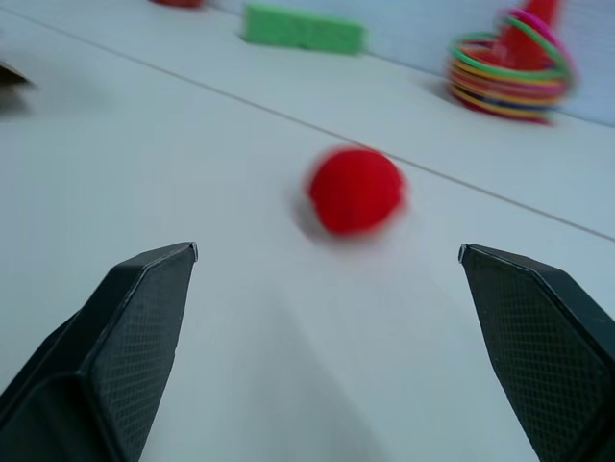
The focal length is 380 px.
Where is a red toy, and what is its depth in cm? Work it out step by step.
Position in the image: (356, 188)
Edges: (316, 215), (393, 164)
Size in pixels = √((393 - 316)² + (215 - 164)²) = 92 px
True size ≈ 5.1 cm
Depth = focal length × true size / size in pixels = 380 × 5.1 / 92 = 21.1 cm
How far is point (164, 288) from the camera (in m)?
0.080
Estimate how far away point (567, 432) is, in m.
0.062
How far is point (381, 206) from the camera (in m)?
0.201
